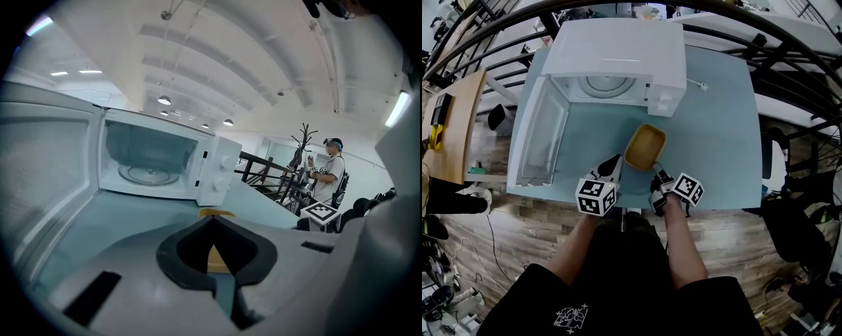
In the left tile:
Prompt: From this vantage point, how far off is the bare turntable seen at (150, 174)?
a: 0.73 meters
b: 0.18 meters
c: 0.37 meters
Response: c

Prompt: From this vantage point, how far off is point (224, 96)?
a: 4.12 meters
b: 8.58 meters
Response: a

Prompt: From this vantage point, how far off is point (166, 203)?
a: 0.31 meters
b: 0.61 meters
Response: a

